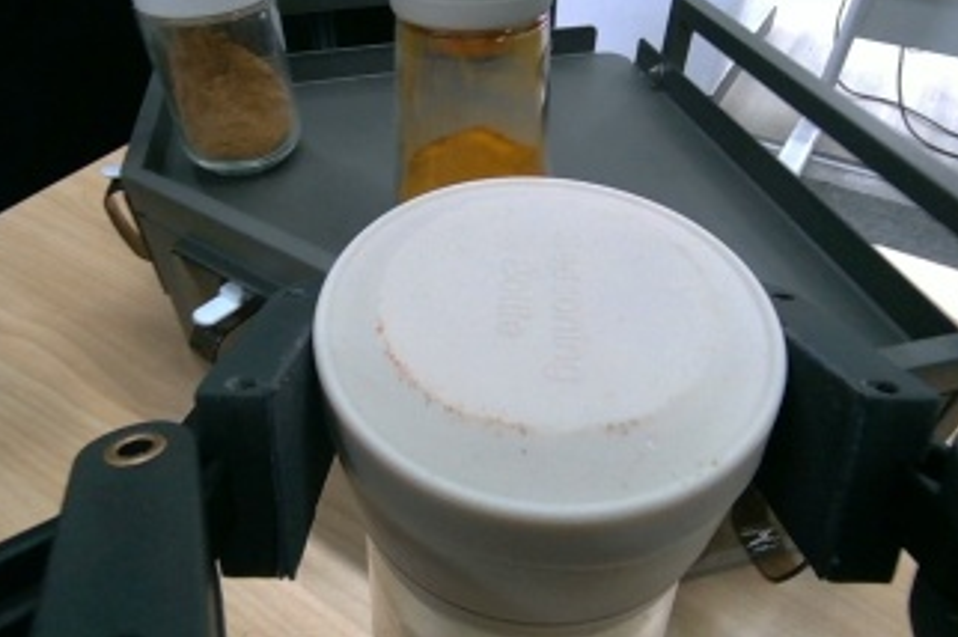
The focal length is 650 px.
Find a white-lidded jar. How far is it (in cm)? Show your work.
Pixel: (548, 340)
Opposite edges: (331, 407), (778, 407)
Size in pixels = 778 − 331 = 447 px
Real size ≈ 4.9 cm
Depth = focal length × real size / size in pixels = 650 × 4.9 / 447 = 7.1 cm
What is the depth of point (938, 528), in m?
0.07
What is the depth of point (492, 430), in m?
0.07
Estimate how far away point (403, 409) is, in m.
0.07
